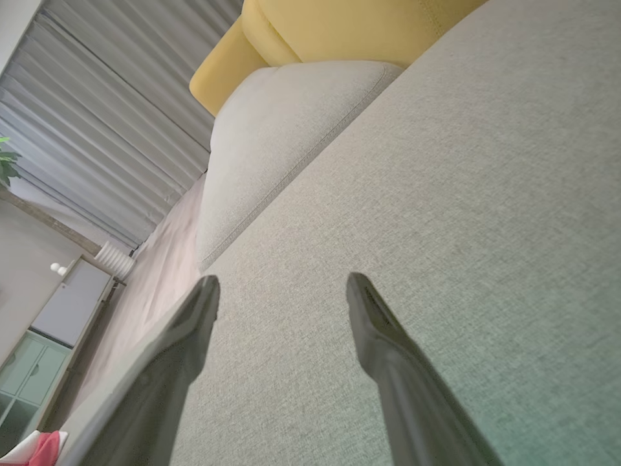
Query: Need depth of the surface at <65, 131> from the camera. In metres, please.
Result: The surface at <65, 131> appears at a camera distance of 3.154 metres.
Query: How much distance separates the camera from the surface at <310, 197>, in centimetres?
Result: From the viewpoint of this photo, the surface at <310, 197> is 33.9 centimetres away.
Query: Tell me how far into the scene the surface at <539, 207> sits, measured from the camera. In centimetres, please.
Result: Relative to the camera, the surface at <539, 207> sits at a depth of 16.6 centimetres.
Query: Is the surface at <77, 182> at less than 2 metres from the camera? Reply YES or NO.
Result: NO
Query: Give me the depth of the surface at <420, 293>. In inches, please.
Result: The distance between the lens and the surface at <420, 293> is 7.0 inches.
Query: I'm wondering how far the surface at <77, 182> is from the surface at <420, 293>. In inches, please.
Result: Taking depth into account, the surface at <420, 293> and the surface at <77, 182> are 165.9 inches apart.
